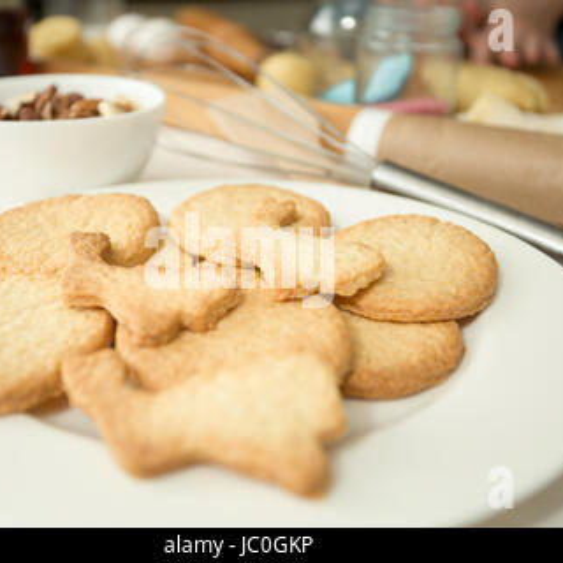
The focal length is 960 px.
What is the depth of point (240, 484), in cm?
22.6
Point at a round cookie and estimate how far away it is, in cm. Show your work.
Location: (241, 342)
Endpoints: (124, 359), (345, 324)
Size in the image = √((345 − 124)² + (359 − 324)²) = 224 px
True size ≈ 6.1 cm
Depth = focal length × true size / size in the image = 960 × 6.1 / 224 = 26.1 cm
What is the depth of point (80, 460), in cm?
23.1
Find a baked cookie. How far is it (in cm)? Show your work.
Location: (215, 417)
Endpoints: (71, 400), (342, 428)
Size in the image = √((342 − 71)² + (428 − 400)²) = 272 px
True size ≈ 6.6 cm
Depth = focal length × true size / size in the image = 960 × 6.6 / 272 = 23.3 cm
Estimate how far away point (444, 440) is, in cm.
23.6
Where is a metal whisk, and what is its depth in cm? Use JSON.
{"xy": [319, 143], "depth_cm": 41.1}
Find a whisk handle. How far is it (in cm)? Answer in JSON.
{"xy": [500, 219], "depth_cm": 33.0}
